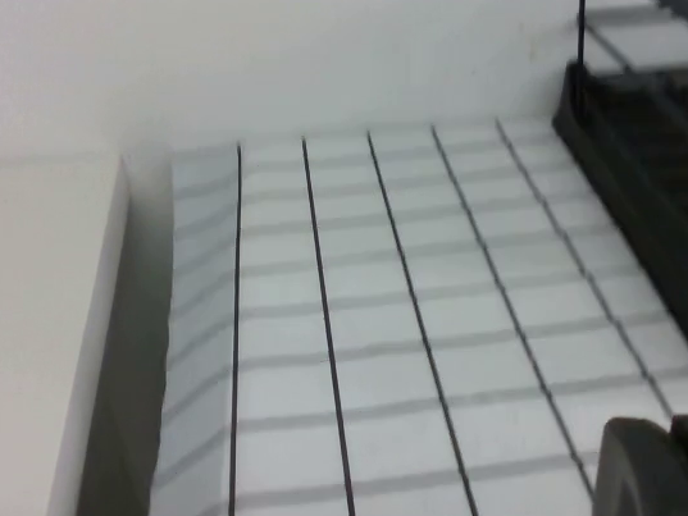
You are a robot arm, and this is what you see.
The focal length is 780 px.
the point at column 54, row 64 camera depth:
51cm.
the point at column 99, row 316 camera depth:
43cm.
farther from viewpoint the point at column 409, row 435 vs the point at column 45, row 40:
The point at column 45, row 40.
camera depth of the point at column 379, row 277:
42cm.
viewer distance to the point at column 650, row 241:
42cm.
